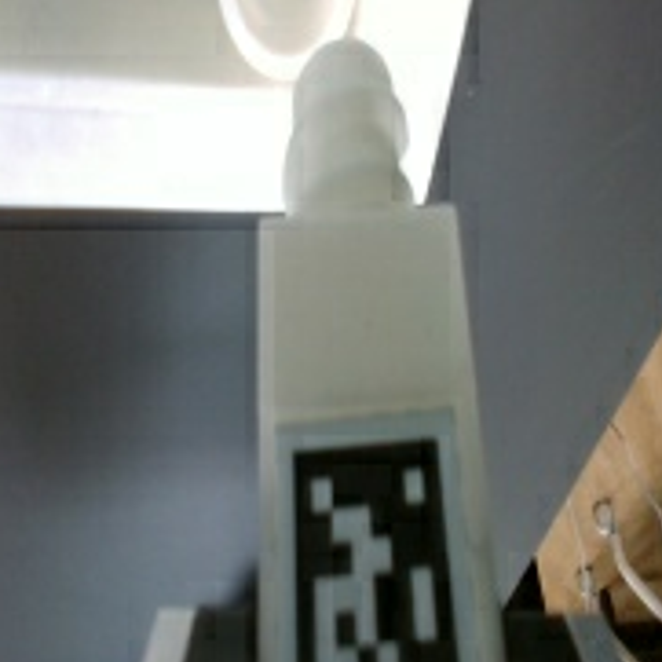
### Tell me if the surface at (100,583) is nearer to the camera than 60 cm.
yep

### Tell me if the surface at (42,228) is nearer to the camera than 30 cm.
yep

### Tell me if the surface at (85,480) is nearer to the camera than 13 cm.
nope

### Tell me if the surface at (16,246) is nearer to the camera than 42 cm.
yep

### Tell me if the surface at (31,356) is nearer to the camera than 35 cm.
yep

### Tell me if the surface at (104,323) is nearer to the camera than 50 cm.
yep

